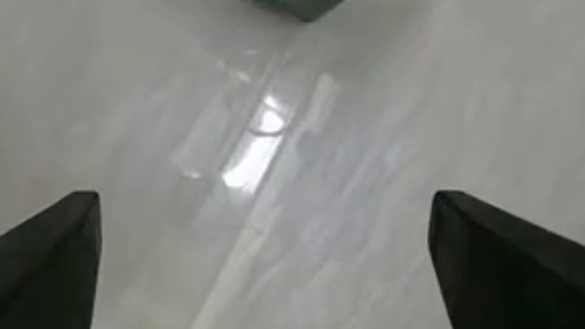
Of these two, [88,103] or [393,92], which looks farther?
[393,92]

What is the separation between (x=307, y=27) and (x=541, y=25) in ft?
0.432

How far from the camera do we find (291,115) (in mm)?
339

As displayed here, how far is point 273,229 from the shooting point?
1.106 ft

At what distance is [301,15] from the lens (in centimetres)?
32.9

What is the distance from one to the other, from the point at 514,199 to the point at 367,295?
3.76 inches

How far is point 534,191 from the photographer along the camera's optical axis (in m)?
0.374

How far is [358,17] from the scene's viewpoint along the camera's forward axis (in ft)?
1.140

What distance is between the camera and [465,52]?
36.3 cm

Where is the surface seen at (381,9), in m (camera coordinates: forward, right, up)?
(0.351, 0.046, 0.082)

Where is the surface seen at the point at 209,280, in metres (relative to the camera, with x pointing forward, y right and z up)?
(0.329, -0.042, -0.057)

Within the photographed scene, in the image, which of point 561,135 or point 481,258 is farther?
point 561,135

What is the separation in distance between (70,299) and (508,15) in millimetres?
332

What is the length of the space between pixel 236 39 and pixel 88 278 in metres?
0.247

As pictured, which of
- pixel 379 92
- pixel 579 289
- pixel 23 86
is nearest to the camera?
pixel 579 289

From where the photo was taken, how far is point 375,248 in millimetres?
351

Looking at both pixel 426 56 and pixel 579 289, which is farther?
pixel 426 56

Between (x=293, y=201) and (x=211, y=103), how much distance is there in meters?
0.064

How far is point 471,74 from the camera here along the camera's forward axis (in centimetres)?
36.4

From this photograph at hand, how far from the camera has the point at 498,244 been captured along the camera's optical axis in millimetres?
91

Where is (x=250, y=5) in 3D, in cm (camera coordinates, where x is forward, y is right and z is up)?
(33.2, -2.2, 8.1)

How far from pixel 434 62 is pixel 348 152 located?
68 millimetres

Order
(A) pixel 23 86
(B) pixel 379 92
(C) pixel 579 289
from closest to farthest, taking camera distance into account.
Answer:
(C) pixel 579 289
(A) pixel 23 86
(B) pixel 379 92
